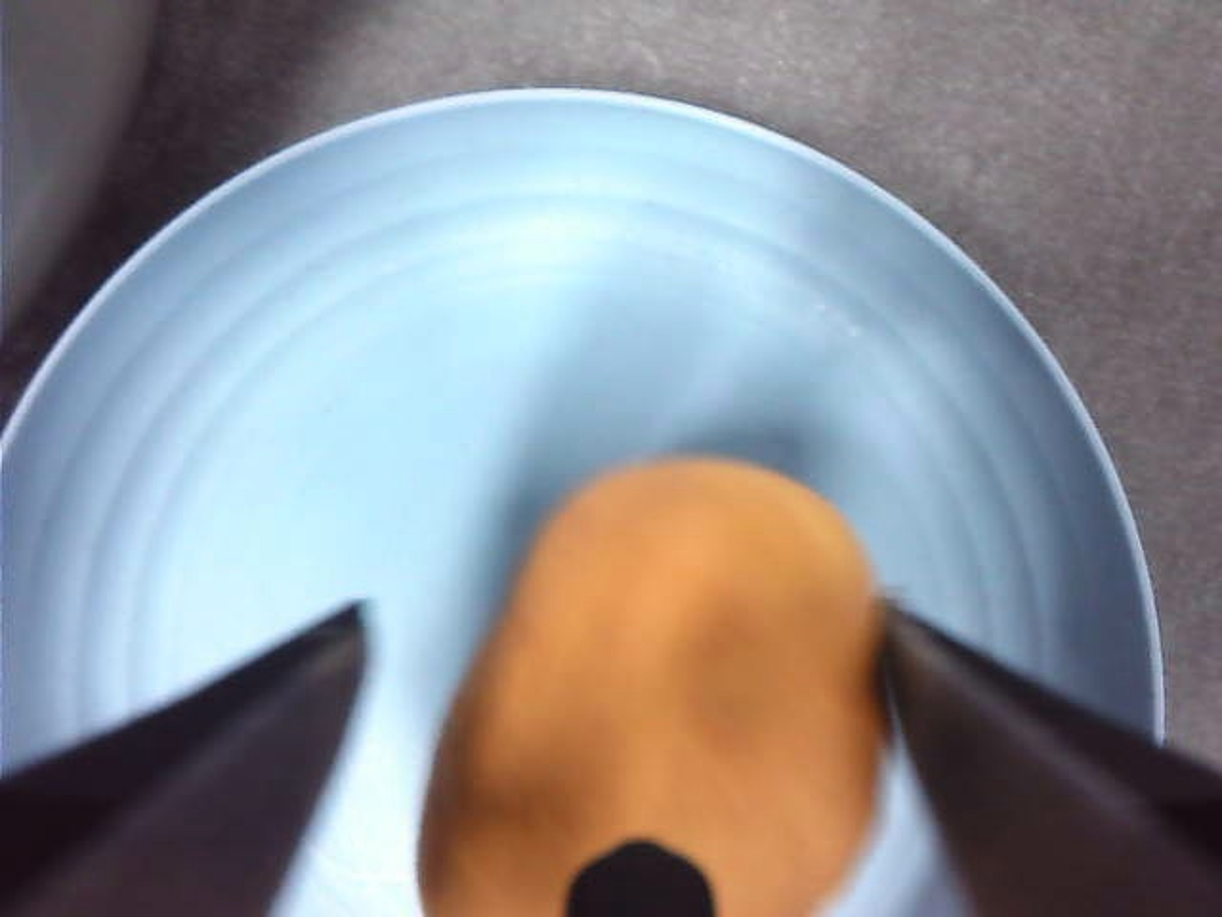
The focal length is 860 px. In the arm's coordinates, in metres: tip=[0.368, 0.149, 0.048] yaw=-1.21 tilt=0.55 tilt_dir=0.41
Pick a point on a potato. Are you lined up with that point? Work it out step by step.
Potato: pixel (667, 669)
Spot straight below the gripper: (625, 622)
Error right in the image: about 0.005 m
Error up in the image: about -0.005 m
Image right, in the arm's axes = (cos(yaw), sin(yaw)) = (cos(-1.21), sin(-1.21)) = (0.353, -0.936)
Image up, in the arm's axes = (-sin(yaw), cos(yaw)) = (0.936, 0.353)
Move = error right * image right + error up * image up = 0.005 * (0.353, -0.936) + (-0.005) * (0.936, 0.353) = (-0.003, -0.006) m
New position = tip + move = (0.368, 0.149) + (-0.003, -0.006) = (0.365, 0.143) m
Distance to move = sqrt((-0.003)^2 + (-0.006)^2) = 0.007 m
Lined up (within 0.02 m)? 0.007 < 0.02, so yes
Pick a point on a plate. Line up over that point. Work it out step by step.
Plate: pixel (476, 383)
Spot straight below the gripper: (625, 622)
Error right in the image: about -0.030 m
Error up in the image: about 0.045 m
Image right, in the arm's axes = (cos(yaw), sin(yaw)) = (cos(-1.21), sin(-1.21)) = (0.353, -0.936)
Image up, in the arm's axes = (-sin(yaw), cos(yaw)) = (0.936, 0.353)
Move = error right * image right + error up * image up = -0.030 * (0.353, -0.936) + 0.045 * (0.936, 0.353) = (0.032, 0.044) m
New position = tip + move = (0.368, 0.149) + (0.032, 0.044) = (0.400, 0.193) m
Distance to move = sqrt(0.032^2 + 0.044^2) = 0.054 m
Lined up to begin with (within 0.02 m)? 0.054 >= 0.02, so no
